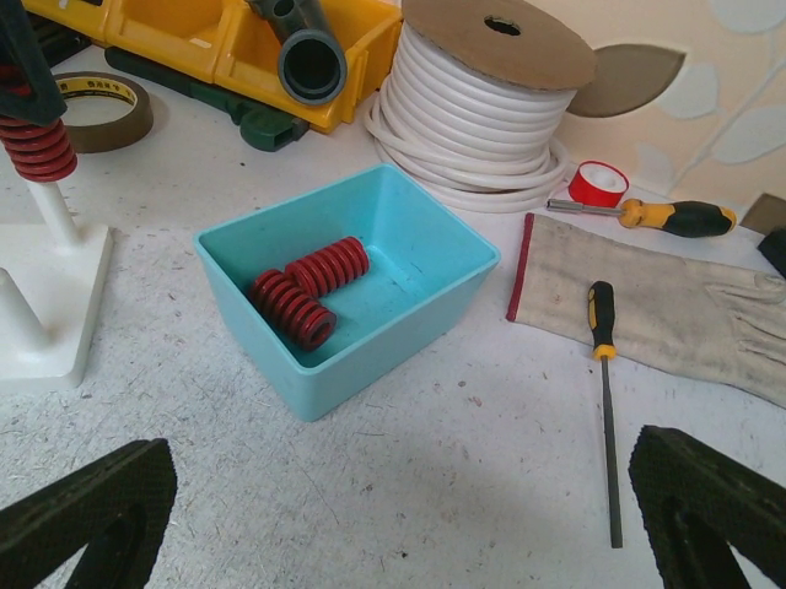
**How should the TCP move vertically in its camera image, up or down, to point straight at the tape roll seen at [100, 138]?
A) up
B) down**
A)

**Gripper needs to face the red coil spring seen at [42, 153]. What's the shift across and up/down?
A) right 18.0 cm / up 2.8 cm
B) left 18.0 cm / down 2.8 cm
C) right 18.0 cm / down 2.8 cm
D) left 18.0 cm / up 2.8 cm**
D)

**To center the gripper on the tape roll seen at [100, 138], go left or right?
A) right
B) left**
B)

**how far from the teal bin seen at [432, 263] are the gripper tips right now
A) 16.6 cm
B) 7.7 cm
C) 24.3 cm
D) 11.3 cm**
C)

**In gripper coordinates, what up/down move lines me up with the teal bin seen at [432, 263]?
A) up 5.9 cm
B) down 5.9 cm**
B)

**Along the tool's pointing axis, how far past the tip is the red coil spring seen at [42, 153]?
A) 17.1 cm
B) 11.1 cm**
A)

